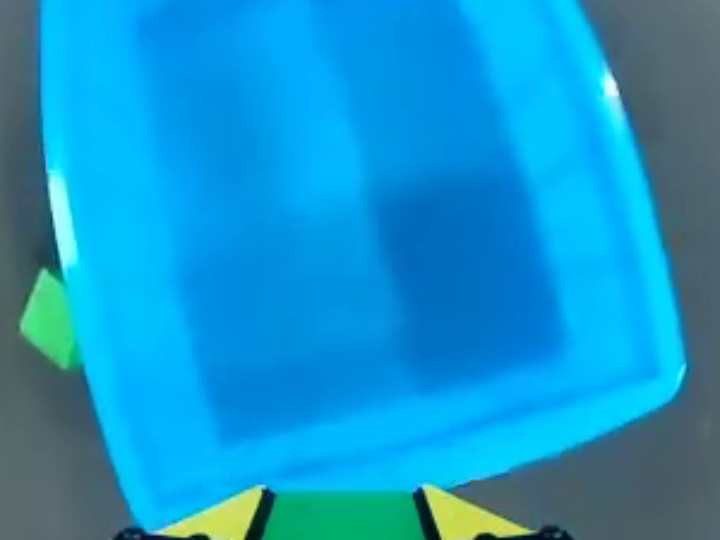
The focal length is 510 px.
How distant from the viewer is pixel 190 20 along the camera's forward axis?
0.682 feet

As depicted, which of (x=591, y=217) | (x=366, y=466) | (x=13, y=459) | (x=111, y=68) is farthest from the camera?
(x=13, y=459)

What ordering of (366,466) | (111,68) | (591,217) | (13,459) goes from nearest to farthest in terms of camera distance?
(366,466), (591,217), (111,68), (13,459)

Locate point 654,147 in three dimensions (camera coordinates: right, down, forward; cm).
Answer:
(13.5, -5.9, 20.3)

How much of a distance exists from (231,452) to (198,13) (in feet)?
0.646

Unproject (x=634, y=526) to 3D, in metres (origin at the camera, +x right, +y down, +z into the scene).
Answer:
(0.130, 0.118, 0.190)

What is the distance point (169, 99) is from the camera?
206mm

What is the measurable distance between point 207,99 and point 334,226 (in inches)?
3.17

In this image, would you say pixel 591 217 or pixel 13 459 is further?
pixel 13 459

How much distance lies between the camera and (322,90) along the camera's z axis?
0.670 ft

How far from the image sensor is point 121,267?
0.153m

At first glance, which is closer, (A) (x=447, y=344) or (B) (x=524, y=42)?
(B) (x=524, y=42)

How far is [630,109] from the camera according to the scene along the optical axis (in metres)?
0.204

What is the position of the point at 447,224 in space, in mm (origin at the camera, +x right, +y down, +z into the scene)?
(35, -18, 200)

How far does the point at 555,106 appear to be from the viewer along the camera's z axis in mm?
159

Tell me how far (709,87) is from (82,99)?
0.921 ft

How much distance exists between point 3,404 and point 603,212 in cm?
27.9

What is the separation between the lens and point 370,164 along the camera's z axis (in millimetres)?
202

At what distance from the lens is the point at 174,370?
0.571ft

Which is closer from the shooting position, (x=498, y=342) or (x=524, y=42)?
(x=524, y=42)

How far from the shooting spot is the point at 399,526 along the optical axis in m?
0.096

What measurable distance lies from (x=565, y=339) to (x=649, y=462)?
0.076 metres

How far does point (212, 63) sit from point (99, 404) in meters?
0.153
